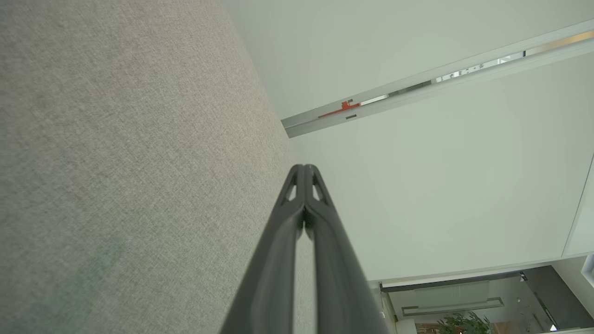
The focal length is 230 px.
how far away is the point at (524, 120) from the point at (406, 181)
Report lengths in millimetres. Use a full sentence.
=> A straight line from the point at (406, 181) to the point at (524, 120) would be 394 mm long.
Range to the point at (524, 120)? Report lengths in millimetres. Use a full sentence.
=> In camera coordinates, the point at (524, 120) has a depth of 664 mm.
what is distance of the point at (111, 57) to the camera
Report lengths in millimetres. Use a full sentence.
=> The depth of the point at (111, 57) is 155 mm.
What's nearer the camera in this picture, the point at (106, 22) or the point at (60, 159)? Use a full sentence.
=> Between the point at (106, 22) and the point at (60, 159), the one closer to the camera is the point at (60, 159).
